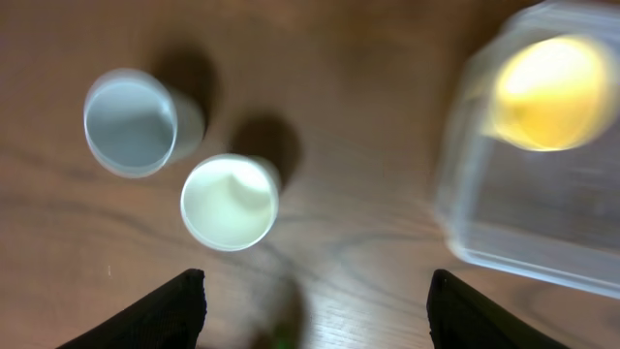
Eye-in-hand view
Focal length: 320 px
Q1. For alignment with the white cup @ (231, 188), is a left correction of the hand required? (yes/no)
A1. yes

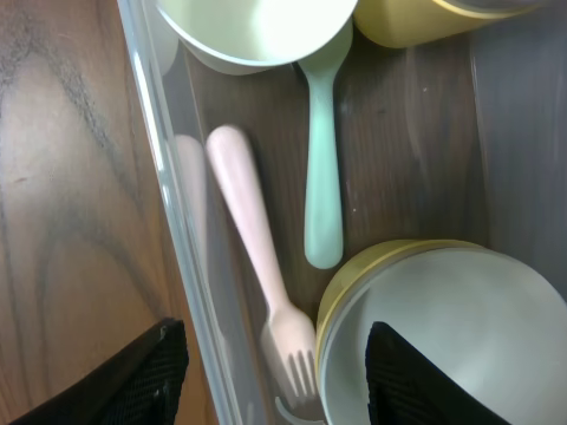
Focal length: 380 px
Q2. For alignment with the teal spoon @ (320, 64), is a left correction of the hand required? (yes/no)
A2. no

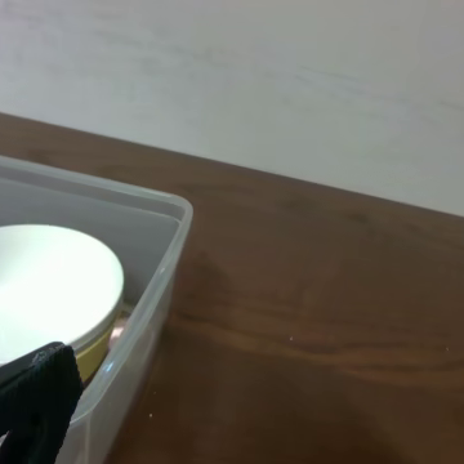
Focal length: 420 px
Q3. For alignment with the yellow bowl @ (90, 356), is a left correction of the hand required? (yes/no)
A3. yes

